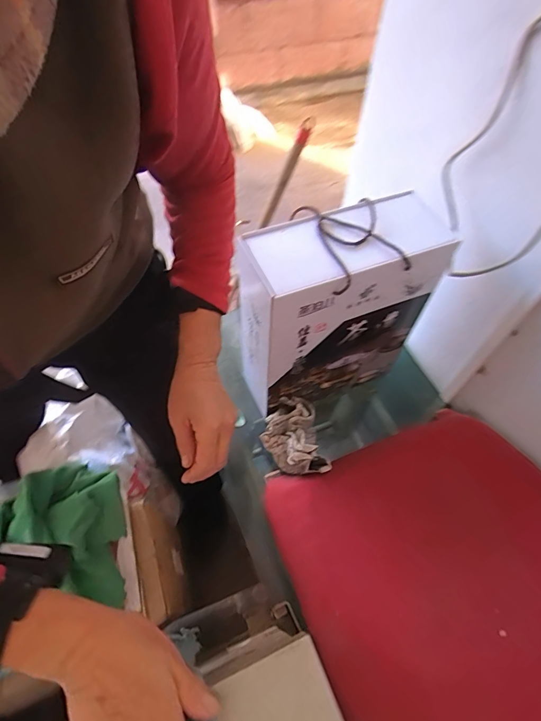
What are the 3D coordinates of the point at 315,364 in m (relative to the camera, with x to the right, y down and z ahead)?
(0.078, 0.008, 0.694)

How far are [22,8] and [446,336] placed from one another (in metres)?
0.813

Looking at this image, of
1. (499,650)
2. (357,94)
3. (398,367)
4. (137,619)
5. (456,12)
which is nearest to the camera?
(137,619)

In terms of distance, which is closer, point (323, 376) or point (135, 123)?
point (135, 123)

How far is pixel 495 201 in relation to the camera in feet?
1.984

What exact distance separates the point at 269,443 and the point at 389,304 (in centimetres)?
32.5

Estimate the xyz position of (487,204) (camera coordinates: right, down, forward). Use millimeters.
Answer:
(338, -244, 621)

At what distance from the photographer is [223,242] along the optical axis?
44.5cm

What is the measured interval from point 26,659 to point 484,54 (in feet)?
2.719

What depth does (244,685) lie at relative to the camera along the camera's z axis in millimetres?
324

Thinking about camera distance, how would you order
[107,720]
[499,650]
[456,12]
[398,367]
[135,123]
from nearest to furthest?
[135,123], [107,720], [499,650], [456,12], [398,367]

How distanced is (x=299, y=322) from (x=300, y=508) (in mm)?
308

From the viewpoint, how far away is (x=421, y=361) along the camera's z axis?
90.7 centimetres

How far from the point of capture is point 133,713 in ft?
0.942

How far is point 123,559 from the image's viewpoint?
25.04 inches

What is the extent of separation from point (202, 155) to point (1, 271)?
0.721 feet

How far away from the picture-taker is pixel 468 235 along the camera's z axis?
67.9cm

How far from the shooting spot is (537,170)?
1.665 ft

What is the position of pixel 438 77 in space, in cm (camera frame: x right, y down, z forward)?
(26.9, -45.2, 63.6)

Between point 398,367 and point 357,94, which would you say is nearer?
point 398,367

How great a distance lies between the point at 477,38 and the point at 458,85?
0.060 m

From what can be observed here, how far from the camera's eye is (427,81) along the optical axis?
662 mm

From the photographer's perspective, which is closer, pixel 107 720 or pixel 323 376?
pixel 107 720
